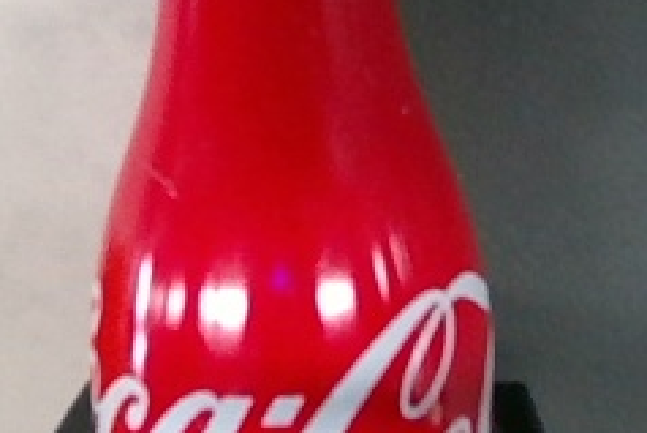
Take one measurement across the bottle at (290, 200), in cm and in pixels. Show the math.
True size ~ 4.1 cm
Opposite edges: (112, 200), (463, 200)
Apparent size = 463 - 112 = 351 px
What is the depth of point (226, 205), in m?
0.113
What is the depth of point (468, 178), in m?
0.189
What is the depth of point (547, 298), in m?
0.192
